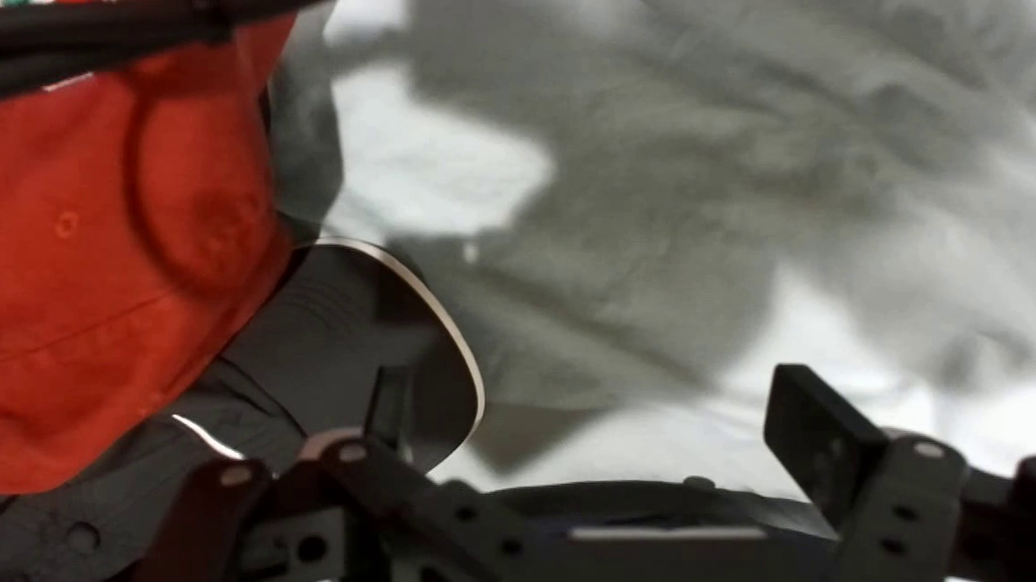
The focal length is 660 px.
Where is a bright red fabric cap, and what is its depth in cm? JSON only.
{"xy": [92, 245], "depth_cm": 18.7}
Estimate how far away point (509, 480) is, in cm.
31.1
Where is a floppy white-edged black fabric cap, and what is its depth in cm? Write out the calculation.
Position in the image: (352, 320)
Edge pixels: (302, 431), (429, 291)
Size in the image = √((429 − 302)² + (431 − 291)²) = 189 px
Actual size ≈ 7.9 cm
Distance = focal length × actual size ÷ size in the image = 660 × 7.9 ÷ 189 = 27.6 cm
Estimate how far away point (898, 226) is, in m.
0.278
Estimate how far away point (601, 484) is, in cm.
29.7
